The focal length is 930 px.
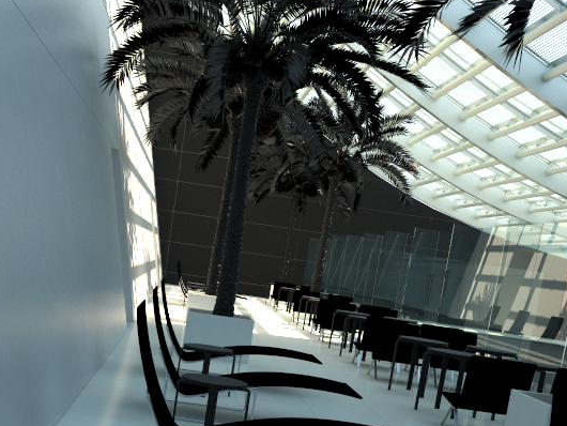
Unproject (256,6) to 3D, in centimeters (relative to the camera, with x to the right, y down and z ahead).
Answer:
(-43, -297, 1449)

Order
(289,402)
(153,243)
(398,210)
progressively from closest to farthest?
1. (289,402)
2. (153,243)
3. (398,210)

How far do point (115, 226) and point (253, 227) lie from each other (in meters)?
23.8

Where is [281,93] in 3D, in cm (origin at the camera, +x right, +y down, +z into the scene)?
(-4, -152, 1268)

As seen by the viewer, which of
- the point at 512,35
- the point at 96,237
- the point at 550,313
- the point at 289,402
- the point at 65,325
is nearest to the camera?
the point at 512,35

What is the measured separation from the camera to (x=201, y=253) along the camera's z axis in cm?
3882

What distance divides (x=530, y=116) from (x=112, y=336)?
14.4 m

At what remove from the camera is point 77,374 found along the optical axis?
29.1 feet

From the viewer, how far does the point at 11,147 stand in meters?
6.58

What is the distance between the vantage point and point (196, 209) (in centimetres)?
3886

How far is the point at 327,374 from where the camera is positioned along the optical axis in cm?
1397

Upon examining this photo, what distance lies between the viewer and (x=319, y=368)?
1455 centimetres

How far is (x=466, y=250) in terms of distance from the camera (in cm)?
1698

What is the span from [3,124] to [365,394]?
283 inches

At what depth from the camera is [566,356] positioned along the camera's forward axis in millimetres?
11249

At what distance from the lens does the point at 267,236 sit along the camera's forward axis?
39108 mm

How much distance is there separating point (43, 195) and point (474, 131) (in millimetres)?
20619

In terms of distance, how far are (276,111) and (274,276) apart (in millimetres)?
19436

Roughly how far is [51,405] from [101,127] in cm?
784

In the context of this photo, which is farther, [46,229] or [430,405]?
[430,405]

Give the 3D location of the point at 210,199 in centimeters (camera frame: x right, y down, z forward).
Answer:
(-302, -53, 3894)

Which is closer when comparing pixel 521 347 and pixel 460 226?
pixel 521 347

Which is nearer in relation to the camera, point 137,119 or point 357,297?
point 357,297
